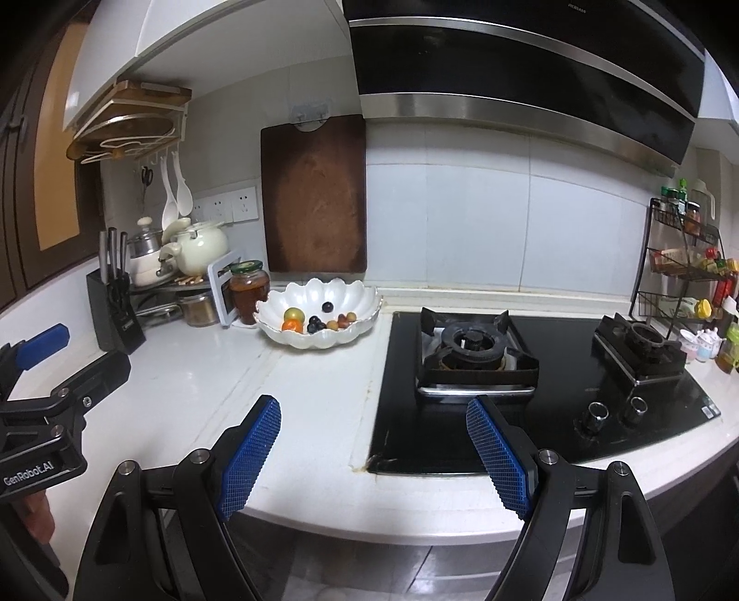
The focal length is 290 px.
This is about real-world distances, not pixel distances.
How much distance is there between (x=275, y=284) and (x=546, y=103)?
2.705 feet

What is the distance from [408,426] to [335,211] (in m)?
0.502

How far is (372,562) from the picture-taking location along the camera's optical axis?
0.914ft

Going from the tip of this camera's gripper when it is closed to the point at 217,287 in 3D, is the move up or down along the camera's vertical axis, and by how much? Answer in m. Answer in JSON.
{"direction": "up", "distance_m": 0.108}

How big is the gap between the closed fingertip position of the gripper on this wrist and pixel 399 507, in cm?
22.5

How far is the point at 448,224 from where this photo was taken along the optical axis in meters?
0.650

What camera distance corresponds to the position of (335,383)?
1.551 ft

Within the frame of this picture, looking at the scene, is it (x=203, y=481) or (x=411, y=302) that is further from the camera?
(x=411, y=302)

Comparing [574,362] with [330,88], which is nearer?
[574,362]

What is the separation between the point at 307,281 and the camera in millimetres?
770

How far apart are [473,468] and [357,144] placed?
65.5cm

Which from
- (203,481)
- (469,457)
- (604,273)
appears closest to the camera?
(203,481)

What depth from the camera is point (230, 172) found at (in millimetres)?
641

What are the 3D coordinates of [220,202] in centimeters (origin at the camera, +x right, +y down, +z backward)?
(-43.8, -32.9, -68.1)

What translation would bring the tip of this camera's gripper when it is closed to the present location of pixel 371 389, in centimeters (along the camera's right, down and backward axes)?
(-0.5, 8.1, -32.8)

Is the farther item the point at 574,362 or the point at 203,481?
the point at 574,362

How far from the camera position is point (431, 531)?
0.774ft

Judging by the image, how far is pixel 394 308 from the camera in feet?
2.394

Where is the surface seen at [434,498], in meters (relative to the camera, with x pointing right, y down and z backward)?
(0.069, 0.207, -0.275)

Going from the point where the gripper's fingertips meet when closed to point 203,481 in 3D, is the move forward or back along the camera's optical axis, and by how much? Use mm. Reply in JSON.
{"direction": "back", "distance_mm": 68}

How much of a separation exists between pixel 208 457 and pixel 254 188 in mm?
752

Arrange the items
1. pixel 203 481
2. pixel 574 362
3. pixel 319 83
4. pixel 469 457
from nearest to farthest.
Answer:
pixel 203 481 < pixel 469 457 < pixel 574 362 < pixel 319 83

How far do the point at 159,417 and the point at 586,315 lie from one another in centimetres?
104.3

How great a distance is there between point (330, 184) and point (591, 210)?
69.0 centimetres

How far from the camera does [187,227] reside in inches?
22.65

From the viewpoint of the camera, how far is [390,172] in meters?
0.609

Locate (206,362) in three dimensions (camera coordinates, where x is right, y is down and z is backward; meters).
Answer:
(-0.356, 0.095, -0.524)
